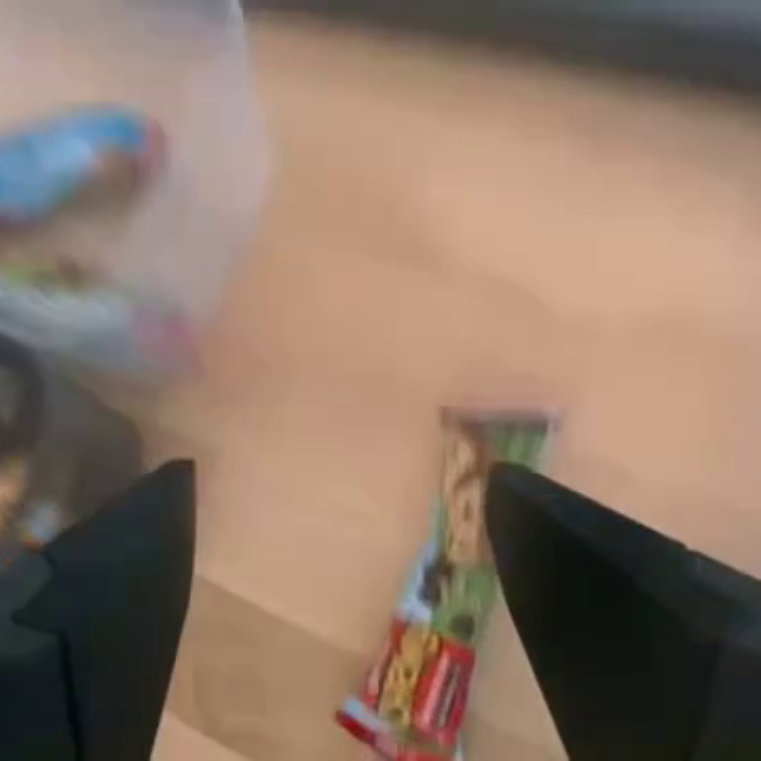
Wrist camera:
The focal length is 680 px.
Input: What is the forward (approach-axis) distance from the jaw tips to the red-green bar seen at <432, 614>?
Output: 9.2 centimeters
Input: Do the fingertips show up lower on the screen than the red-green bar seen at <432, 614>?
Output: no
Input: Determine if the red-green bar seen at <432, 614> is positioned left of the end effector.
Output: no
